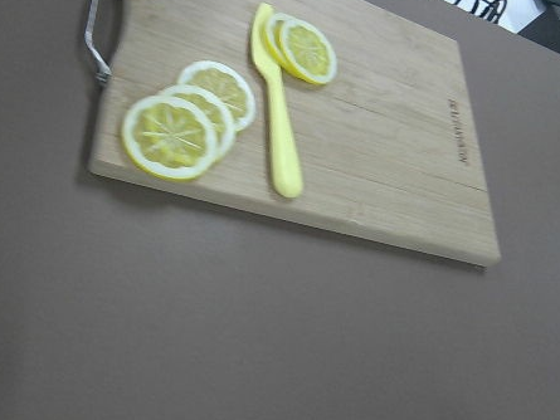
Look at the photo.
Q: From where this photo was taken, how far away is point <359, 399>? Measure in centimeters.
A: 37.3 centimeters
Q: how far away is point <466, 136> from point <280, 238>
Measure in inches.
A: 9.0 inches
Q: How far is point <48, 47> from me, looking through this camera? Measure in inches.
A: 14.5 inches
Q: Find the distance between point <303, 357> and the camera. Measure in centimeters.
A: 36.6 centimeters
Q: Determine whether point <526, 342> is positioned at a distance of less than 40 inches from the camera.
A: yes
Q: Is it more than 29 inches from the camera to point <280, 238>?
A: no
